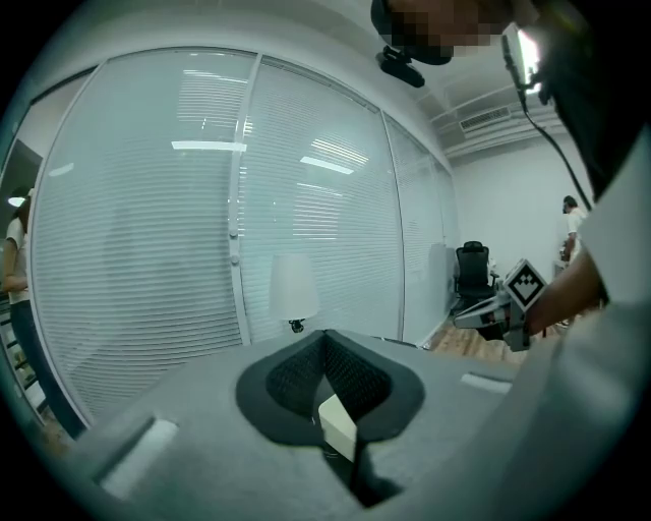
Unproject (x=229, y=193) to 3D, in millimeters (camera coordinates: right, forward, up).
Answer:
(-349, 488, 235)

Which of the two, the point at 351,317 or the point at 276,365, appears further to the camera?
the point at 351,317

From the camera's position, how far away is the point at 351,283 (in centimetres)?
81.0

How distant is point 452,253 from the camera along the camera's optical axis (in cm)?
193.4

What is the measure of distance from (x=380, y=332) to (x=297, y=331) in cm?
75.3

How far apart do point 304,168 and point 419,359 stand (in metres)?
0.780

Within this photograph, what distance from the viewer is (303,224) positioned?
662 mm

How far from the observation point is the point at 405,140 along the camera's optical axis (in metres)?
1.253

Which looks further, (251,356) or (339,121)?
(339,121)

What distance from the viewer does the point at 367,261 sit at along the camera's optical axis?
880mm

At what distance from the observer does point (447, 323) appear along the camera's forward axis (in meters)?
1.754

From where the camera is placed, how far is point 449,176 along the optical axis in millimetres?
2134

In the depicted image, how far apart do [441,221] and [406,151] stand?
1.023 m

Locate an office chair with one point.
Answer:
(470, 273)

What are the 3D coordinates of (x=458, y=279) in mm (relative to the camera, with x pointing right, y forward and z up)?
(2087, 1933, -338)

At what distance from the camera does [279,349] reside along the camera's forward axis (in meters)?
0.078

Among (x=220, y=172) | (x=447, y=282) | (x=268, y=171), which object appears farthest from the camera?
(x=447, y=282)

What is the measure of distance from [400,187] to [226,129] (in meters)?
1.209
